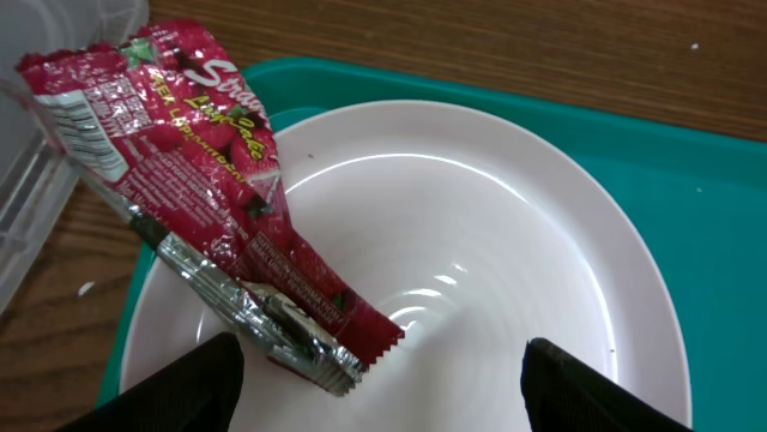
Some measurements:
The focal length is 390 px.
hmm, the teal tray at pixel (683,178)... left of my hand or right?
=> Right, that's it.
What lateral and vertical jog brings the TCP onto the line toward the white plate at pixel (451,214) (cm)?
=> Adjust 2.8 cm to the right and 0.4 cm up.
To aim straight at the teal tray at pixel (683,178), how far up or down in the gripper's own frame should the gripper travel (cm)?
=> Target offset 0.8 cm up.
